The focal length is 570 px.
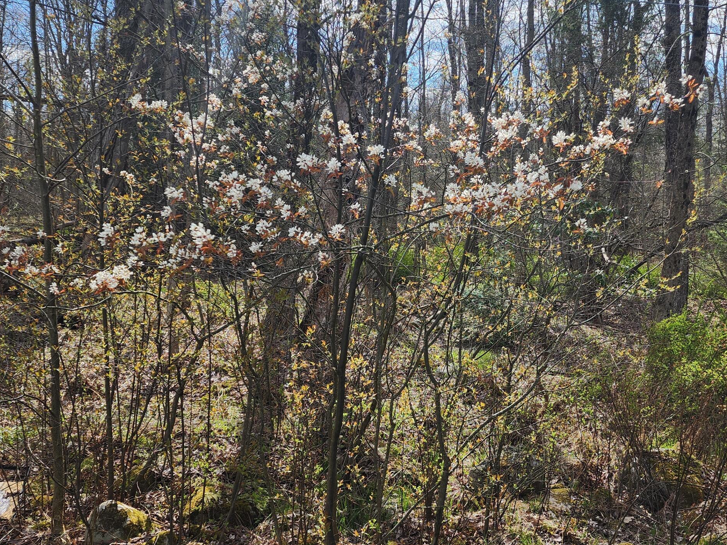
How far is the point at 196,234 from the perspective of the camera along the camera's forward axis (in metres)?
3.20

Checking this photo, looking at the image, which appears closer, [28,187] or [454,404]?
[454,404]

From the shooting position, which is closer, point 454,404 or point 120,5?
point 454,404

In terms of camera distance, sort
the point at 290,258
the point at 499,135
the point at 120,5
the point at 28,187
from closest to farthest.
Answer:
the point at 499,135 → the point at 290,258 → the point at 120,5 → the point at 28,187

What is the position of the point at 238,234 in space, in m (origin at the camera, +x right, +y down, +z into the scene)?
(-0.86, -0.27, 4.17)

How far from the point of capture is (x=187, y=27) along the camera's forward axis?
4.90 meters

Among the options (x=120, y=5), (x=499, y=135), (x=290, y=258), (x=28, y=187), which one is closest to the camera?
(x=499, y=135)

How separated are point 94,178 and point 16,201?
408 cm

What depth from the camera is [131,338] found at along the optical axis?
3877 mm

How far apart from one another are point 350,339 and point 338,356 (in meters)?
0.36

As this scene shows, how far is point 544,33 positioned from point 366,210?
1.50 meters

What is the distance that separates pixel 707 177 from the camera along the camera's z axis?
10.1 meters

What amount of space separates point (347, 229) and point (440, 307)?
2.54 ft

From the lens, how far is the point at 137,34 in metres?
3.95

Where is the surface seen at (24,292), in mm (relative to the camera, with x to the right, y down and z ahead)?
(-1807, 106, 3332)

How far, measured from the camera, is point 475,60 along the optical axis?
9959mm

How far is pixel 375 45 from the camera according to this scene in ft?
11.9

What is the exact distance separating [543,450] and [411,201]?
2.00 m

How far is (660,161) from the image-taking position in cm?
1302

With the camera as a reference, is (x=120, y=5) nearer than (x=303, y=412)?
No

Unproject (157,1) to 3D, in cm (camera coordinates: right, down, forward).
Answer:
(-206, -278, 608)

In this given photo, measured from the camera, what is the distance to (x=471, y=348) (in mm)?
3685

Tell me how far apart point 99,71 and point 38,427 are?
2.40 meters
